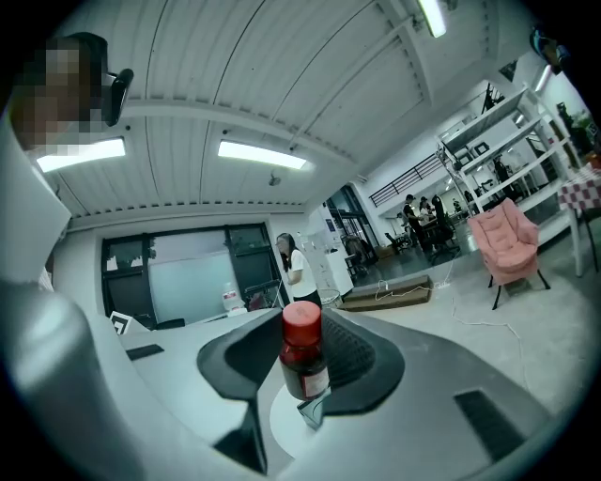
Q: Point column 252, row 164 or point column 260, row 117, farther from camera?
Options: point column 252, row 164 | point column 260, row 117
A: point column 252, row 164
Q: How far off is point column 282, row 211 from point column 368, row 137?
Options: 2.64 metres | 1.27 metres
A: 2.64 metres
Q: What's the range from the camera to point column 331, row 282?
Options: 1.96 metres | 3.20 metres
A: 3.20 metres
Q: Checking: how far is point column 214, row 209 from my camera right now?
Options: 5.30 metres | 3.75 metres | 1.88 metres | 2.65 metres
A: 2.65 metres
Q: Is point column 272, row 284 more remote from the camera than point column 368, row 137?
Options: No | Yes
A: Yes
Q: Can you tell how far point column 282, row 211 is from the camera?
Options: 21.83 metres | 12.09 metres | 6.69 metres | 3.71 metres
A: 3.71 metres
